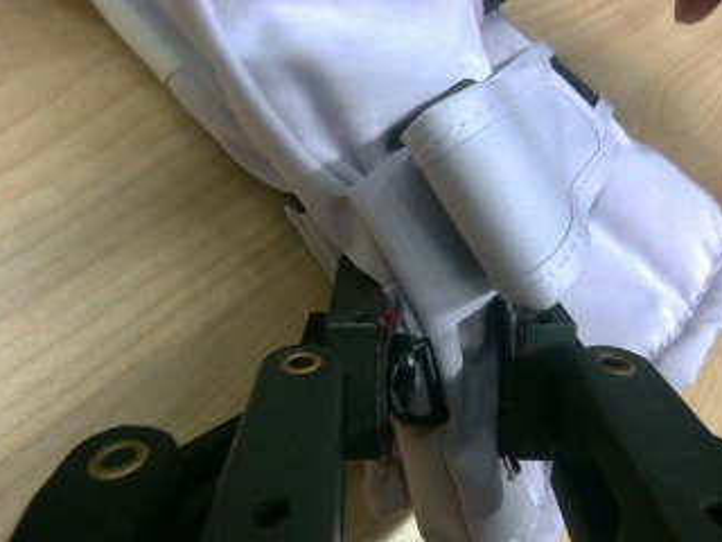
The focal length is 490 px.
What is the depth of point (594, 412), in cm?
6.5
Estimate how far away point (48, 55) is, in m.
0.126
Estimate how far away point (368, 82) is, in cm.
8.6
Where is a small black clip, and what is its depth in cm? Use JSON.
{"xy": [411, 360], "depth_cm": 8.5}
